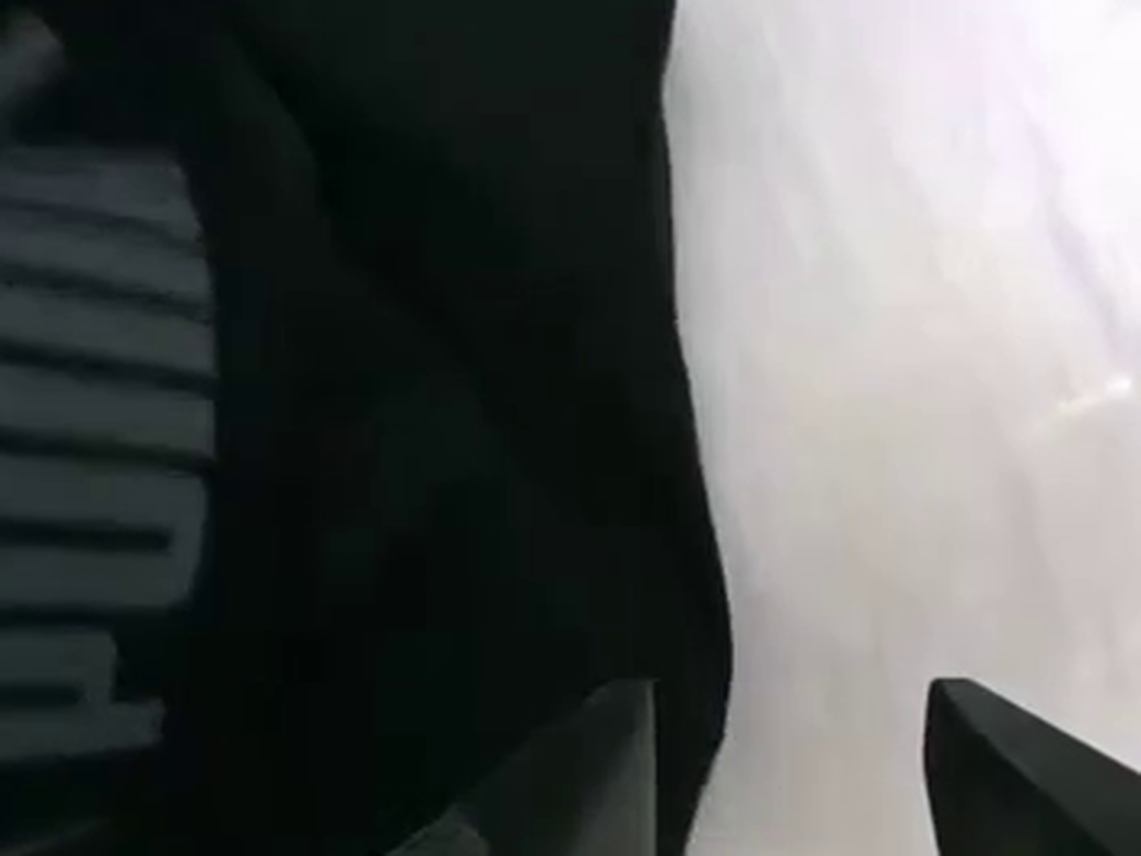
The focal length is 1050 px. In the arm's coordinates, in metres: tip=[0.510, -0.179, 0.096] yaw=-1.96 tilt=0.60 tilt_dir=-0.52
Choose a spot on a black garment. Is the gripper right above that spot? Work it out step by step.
Black garment: pixel (379, 550)
Spot straight below the gripper: (714, 769)
Gap right in the image: about -0.059 m
Gap up in the image: about 0.036 m
Image right, in the arm's axes = (cos(yaw), sin(yaw)) = (cos(-1.96), sin(-1.96)) = (-0.379, -0.925)
Image up, in the arm's axes = (-sin(yaw), cos(yaw)) = (0.925, -0.379)
Move = gap right * image right + gap up * image up = -0.059 * (-0.379, -0.925) + 0.036 * (0.925, -0.379) = (0.056, 0.041) m
Goal = tip + move = (0.510, -0.179) + (0.056, 0.041) = (0.566, -0.138) m
Distance to move = sqrt(0.056^2 + 0.041^2) = 0.069 m
Lined up (within 0.02 m)? 0.069 >= 0.02, so no
